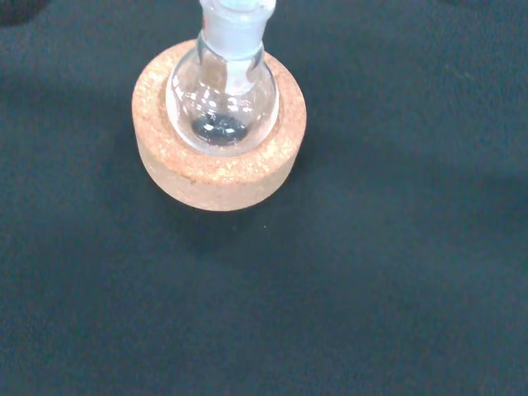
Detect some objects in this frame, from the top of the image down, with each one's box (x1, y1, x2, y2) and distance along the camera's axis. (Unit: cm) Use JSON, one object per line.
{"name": "clear glass flask", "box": [166, 0, 279, 156], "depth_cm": 20.7}
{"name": "cork ring stand", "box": [132, 40, 307, 211], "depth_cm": 21.1}

